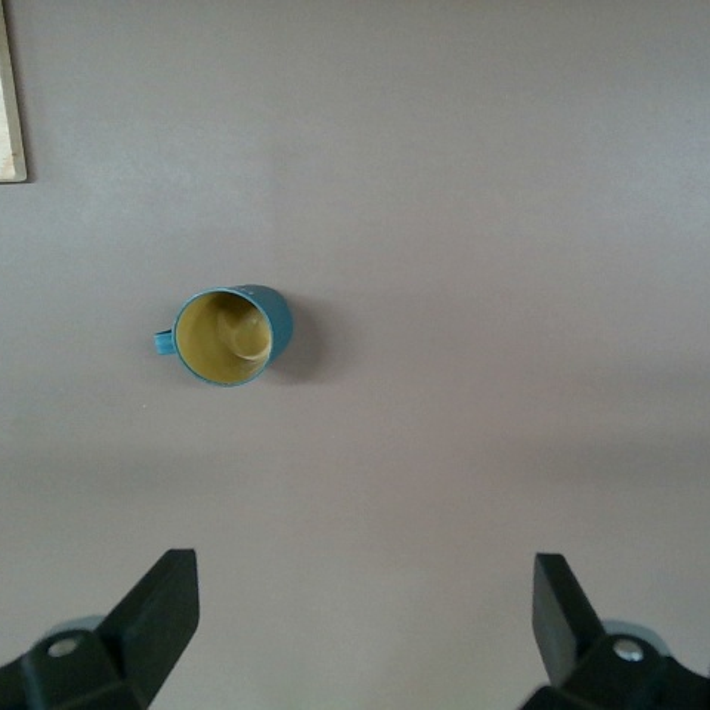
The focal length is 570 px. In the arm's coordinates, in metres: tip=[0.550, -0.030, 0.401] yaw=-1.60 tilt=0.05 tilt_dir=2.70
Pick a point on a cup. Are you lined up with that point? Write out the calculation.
Cup: at (232, 332)
Where the gripper would land: (401, 352)
Offset right in the image: about -0.164 m
Offset up in the image: about 0.022 m
Image right, in the arm's axes = (cos(yaw), sin(yaw)) = (cos(-1.60), sin(-1.60)) = (-0.029, -1.000)
Image up, in the arm's axes = (-sin(yaw), cos(yaw)) = (1.000, -0.029)
Move = offset right * image right + offset up * image up = -0.164 * (-0.029, -1.000) + 0.022 * (1.000, -0.029) = (0.027, 0.163) m
Goal = tip + move = (0.550, -0.030) + (0.027, 0.163) = (0.577, 0.133) m
Distance to move = sqrt(0.027^2 + 0.163^2) = 0.165 m
Lined up (within 0.02 m)? 0.165 >= 0.02, so no
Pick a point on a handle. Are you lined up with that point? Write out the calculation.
Handle: at (163, 339)
Where the gripper would land: (401, 352)
Offset right in the image: about -0.198 m
Offset up in the image: about 0.026 m
Image right, in the arm's axes = (cos(yaw), sin(yaw)) = (cos(-1.60), sin(-1.60)) = (-0.029, -1.000)
Image up, in the arm's axes = (-sin(yaw), cos(yaw)) = (1.000, -0.029)
Move = offset right * image right + offset up * image up = -0.198 * (-0.029, -1.000) + 0.026 * (1.000, -0.029) = (0.032, 0.197) m
Goal = tip + move = (0.550, -0.030) + (0.032, 0.197) = (0.582, 0.167) m
Distance to move = sqrt(0.032^2 + 0.197^2) = 0.200 m
Lined up (within 0.02 m)? 0.200 >= 0.02, so no
